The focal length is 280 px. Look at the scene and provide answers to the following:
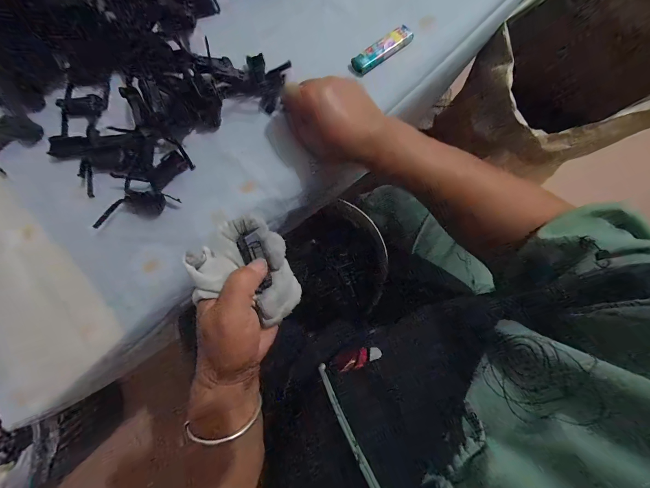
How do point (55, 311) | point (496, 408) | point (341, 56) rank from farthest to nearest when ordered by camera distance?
point (341, 56), point (55, 311), point (496, 408)

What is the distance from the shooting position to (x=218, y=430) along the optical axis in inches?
8.96

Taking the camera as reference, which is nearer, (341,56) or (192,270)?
(192,270)

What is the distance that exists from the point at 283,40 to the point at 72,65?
0.902 ft

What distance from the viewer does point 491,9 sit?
37.5cm

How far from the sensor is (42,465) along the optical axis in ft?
1.746

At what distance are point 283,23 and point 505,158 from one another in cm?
38.7

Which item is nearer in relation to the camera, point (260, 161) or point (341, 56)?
point (260, 161)

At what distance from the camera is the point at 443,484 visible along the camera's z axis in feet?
0.509

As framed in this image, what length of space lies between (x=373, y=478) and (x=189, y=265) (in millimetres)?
180

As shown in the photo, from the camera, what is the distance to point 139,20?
1.061 ft

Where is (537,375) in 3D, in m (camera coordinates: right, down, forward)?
(0.132, 0.082, 0.174)

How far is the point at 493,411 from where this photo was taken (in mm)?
180

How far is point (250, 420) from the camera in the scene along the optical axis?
0.785 ft

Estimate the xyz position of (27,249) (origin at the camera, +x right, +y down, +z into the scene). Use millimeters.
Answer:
(-320, 6, 298)

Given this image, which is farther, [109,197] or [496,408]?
[109,197]

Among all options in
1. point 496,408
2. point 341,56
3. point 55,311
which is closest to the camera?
point 496,408

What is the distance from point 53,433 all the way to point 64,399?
1.536ft

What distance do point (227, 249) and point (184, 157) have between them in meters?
0.157

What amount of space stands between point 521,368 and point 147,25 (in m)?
0.499

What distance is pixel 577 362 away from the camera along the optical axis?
15.8 centimetres

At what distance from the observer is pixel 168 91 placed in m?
0.312

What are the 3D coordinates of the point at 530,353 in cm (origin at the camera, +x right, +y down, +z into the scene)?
(13.3, 7.1, 18.1)
